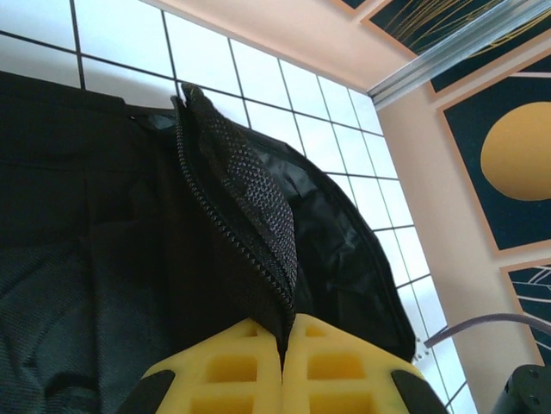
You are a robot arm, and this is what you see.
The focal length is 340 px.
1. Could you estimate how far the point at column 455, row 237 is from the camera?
Close to 0.705 metres.
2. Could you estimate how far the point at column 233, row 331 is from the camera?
Close to 0.081 metres.
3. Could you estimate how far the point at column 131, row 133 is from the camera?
Close to 0.309 metres.
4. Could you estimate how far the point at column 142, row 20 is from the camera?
Close to 0.383 metres.
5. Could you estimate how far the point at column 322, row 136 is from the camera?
Close to 0.564 metres.
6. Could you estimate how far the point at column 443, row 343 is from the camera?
Close to 0.614 metres.
